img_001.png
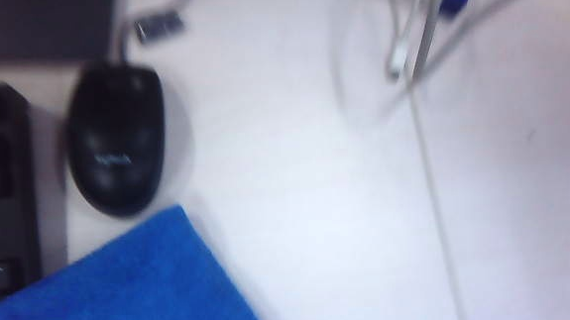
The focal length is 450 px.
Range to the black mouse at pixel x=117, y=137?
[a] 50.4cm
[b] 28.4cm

b

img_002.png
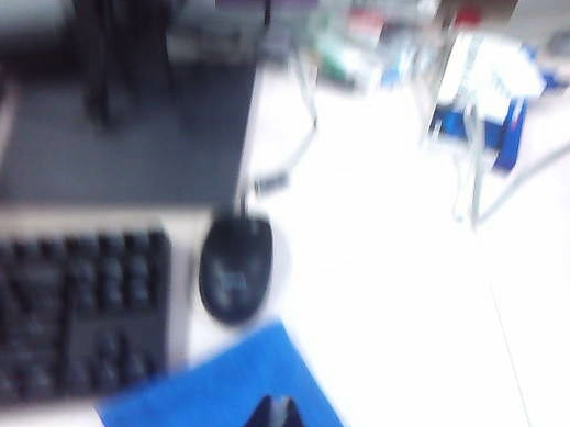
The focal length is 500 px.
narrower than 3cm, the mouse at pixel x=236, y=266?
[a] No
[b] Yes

a

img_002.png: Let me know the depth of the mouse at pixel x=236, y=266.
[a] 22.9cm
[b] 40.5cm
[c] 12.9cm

b

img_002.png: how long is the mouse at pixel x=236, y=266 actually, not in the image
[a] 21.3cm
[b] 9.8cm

b

